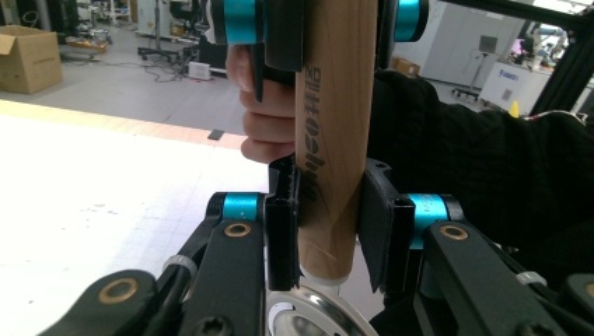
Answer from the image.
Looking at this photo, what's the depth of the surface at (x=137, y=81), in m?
2.638 m or so.
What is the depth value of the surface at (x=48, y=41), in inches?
Somewhere near 84.1 in.
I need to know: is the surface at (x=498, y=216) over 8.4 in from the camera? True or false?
True
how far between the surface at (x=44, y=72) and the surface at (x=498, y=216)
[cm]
About 278.1 cm.
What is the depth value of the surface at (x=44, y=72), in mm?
I'd estimate 2117 mm.
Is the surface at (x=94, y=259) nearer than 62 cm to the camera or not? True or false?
True
